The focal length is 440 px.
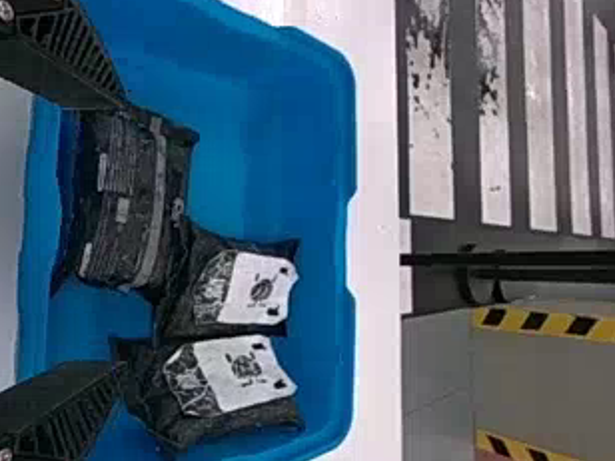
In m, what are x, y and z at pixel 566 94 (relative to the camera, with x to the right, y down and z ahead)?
(2.162, -1.140, 3.728)

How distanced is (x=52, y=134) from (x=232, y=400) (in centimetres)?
19.3

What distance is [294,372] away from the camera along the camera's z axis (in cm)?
36.7

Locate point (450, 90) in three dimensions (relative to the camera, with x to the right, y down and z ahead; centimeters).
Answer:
(73.2, -72.1, 227.0)

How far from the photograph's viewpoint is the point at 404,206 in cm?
191.1

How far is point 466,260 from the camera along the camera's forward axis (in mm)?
1572

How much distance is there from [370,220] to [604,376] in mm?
1960

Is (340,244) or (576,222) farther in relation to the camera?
(576,222)

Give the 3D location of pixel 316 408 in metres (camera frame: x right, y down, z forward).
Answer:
(0.007, 0.145, 0.353)

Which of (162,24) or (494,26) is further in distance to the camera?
(494,26)

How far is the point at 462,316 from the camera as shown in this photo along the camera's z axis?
2238 millimetres

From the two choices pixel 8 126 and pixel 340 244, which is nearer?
pixel 8 126

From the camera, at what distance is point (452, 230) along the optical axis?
2206 millimetres

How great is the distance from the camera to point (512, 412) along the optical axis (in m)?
2.174

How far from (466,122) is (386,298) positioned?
2.112m

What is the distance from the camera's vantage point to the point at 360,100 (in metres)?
0.500

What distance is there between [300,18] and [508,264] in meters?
1.269

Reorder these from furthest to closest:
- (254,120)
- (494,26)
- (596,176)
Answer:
(596,176) > (494,26) > (254,120)

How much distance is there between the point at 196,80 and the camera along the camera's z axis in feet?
1.137

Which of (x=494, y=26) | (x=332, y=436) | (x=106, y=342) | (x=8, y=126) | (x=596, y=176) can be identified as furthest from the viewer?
(x=596, y=176)

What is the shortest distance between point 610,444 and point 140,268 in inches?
91.27

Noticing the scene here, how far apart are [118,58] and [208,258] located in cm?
15.6

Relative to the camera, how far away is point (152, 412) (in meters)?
0.272
